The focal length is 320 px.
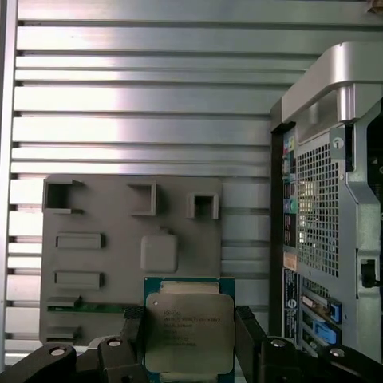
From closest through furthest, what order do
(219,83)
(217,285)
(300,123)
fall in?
(217,285) < (300,123) < (219,83)

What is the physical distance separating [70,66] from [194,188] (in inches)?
8.81

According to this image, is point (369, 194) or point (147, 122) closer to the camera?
point (369, 194)

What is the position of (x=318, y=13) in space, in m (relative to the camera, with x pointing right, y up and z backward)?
(0.164, 0.230, -0.420)

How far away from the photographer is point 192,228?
1.273ft

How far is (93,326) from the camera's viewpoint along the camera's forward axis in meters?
0.372

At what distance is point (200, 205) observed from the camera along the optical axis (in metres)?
0.380

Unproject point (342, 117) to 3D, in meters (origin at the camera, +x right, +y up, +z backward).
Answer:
(0.113, 0.056, -0.245)

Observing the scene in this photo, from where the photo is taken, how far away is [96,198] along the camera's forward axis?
0.383 metres

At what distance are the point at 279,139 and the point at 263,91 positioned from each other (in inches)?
2.73

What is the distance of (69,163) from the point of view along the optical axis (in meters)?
0.390

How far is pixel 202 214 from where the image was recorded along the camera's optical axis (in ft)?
1.248

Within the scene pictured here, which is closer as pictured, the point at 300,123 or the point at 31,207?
the point at 300,123

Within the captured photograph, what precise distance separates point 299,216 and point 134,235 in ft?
0.618

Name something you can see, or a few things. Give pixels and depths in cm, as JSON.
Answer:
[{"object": "cpu", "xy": [187, 343], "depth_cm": 14.9}]

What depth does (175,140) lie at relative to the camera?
0.399 meters

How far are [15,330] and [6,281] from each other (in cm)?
6.2

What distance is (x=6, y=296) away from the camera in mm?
378
